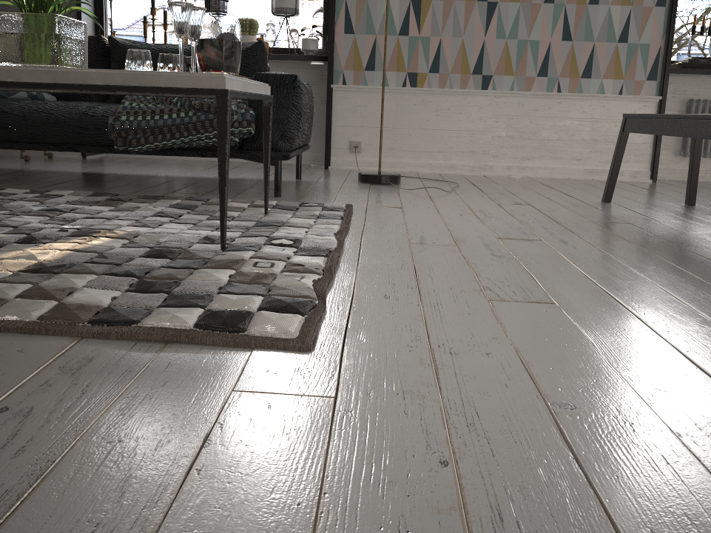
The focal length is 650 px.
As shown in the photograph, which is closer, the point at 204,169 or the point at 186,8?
the point at 186,8

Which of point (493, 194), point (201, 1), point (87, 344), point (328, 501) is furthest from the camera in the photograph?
point (201, 1)

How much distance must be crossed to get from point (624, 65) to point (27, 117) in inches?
148

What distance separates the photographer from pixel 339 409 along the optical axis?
0.95 m

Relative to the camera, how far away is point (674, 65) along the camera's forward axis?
14.8 feet

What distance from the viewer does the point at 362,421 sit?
91cm

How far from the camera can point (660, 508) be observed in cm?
75

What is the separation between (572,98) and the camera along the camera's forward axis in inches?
178

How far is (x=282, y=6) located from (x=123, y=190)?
2000 millimetres

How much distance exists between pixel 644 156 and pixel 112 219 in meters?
3.76

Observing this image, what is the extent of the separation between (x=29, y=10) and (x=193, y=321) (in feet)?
4.66

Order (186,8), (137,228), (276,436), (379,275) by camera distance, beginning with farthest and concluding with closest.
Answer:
(137,228)
(186,8)
(379,275)
(276,436)

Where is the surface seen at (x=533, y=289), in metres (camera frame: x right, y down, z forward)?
(0.45, 0.06, 1.65)

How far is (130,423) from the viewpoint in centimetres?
89

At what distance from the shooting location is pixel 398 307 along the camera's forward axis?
57.3 inches

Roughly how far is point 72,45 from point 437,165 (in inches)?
118

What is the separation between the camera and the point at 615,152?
3309mm

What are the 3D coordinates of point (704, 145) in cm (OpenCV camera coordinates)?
(258, -90, 481)

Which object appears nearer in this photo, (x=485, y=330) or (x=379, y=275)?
(x=485, y=330)

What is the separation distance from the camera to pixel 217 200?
9.18ft

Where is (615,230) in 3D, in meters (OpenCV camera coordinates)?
(1.02, -0.14, 2.56)

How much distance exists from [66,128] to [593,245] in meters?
2.36

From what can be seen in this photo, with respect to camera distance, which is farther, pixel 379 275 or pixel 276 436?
pixel 379 275
